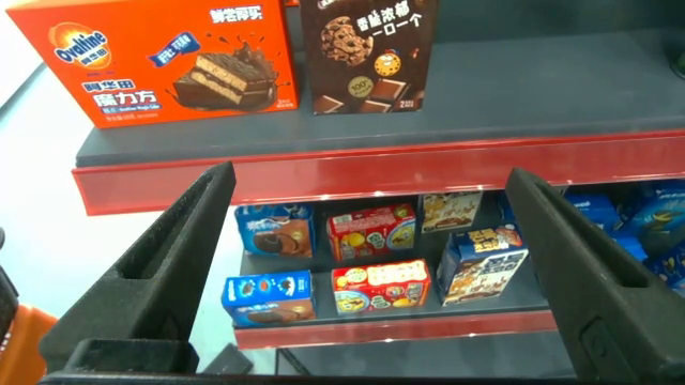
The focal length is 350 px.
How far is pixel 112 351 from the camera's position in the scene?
0.208 feet

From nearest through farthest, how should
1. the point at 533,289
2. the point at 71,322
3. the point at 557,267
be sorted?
1. the point at 71,322
2. the point at 557,267
3. the point at 533,289

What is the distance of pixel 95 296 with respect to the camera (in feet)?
0.24

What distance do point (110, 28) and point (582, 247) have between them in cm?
28.3

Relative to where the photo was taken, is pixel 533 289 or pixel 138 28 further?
pixel 533 289

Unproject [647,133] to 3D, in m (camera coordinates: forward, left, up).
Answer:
(0.268, -0.236, 0.049)

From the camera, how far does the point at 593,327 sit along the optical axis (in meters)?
0.08

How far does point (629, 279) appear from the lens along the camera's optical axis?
82 millimetres

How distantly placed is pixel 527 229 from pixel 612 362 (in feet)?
0.15

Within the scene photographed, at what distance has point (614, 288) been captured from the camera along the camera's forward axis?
7.7 cm

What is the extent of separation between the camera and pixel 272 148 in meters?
0.27

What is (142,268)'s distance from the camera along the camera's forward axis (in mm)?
84

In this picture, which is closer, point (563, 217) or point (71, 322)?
point (71, 322)

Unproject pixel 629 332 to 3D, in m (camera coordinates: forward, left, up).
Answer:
(0.071, -0.059, -0.028)

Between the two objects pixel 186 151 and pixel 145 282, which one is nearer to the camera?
pixel 145 282

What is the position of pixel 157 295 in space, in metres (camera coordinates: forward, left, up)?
(0.076, 0.040, -0.022)

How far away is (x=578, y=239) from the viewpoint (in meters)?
0.09

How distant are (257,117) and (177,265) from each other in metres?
0.21

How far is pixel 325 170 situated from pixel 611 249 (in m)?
0.19

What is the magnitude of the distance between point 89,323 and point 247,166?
19.4cm

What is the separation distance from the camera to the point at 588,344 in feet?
0.27

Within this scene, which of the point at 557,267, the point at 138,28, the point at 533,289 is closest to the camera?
the point at 557,267

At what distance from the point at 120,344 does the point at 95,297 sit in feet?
0.05
